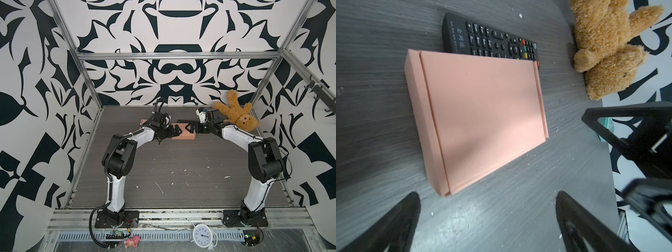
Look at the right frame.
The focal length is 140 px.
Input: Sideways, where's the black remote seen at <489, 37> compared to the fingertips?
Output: 0.6 centimetres right
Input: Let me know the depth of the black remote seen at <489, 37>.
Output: 17.2 centimetres
